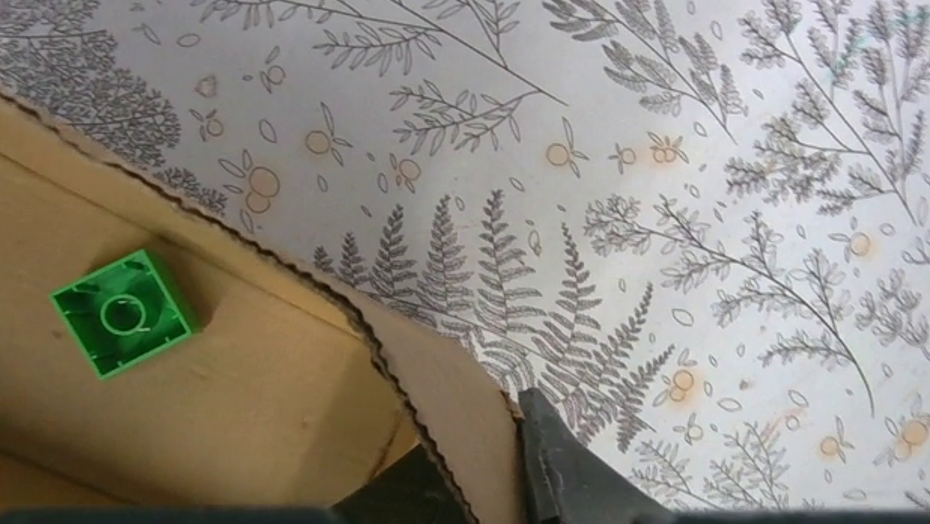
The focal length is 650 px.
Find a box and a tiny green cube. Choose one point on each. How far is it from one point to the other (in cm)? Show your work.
Box: pixel (262, 417), depth ≈ 24.5 cm
Tiny green cube: pixel (125, 310), depth ≈ 22.5 cm
Offset in the image plane ≈ 5.7 cm
Depth offset = 24.5 - 22.5 = 2.0 cm
Total distance = √(offset in the image plane² + depth offset²) = √(5.7² + 2.0²) = 6.0 cm
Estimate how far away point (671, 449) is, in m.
0.279
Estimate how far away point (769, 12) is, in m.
0.249
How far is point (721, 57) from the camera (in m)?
0.249
